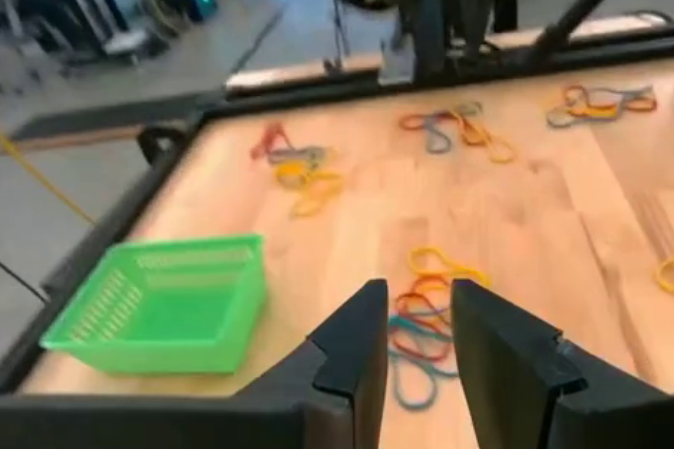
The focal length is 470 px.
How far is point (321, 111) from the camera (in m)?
0.692
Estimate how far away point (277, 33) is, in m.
3.843
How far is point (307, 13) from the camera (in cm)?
412.7
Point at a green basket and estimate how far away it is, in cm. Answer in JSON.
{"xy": [161, 314], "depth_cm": 42.7}
